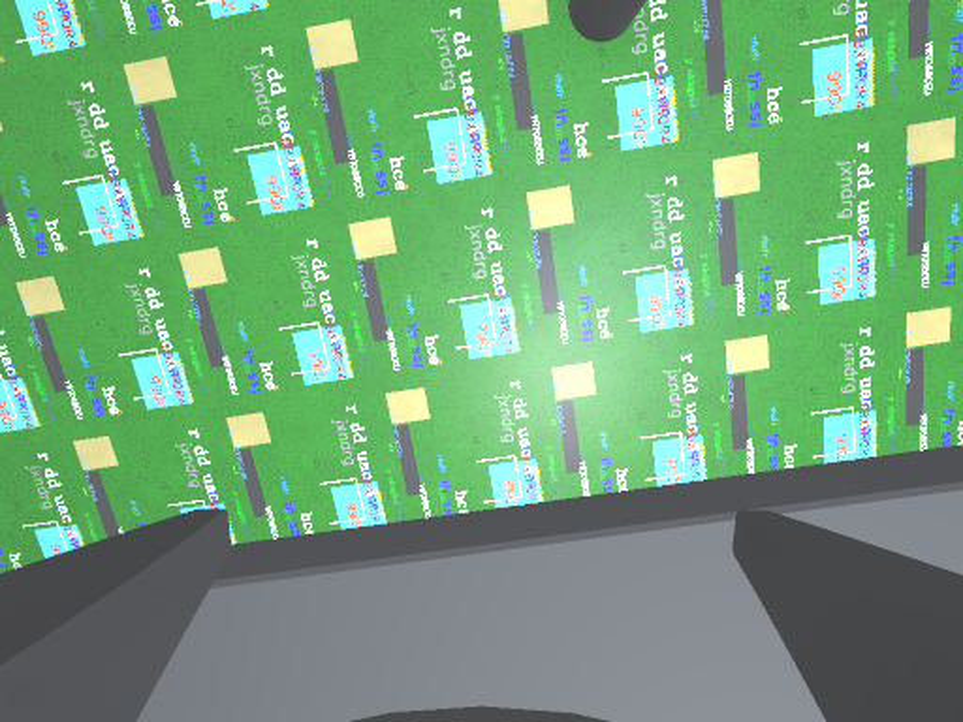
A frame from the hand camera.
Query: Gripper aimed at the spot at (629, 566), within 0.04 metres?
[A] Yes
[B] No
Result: B
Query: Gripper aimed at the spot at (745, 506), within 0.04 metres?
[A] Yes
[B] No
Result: B
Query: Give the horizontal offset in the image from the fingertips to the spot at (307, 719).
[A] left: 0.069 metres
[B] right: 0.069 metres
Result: A
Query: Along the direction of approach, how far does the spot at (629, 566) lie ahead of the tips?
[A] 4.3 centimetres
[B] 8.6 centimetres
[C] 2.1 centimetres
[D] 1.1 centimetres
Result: B
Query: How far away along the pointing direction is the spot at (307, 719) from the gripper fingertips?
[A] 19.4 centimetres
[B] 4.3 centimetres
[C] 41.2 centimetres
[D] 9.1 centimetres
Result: D
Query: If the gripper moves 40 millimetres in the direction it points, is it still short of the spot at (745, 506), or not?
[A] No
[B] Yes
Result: B
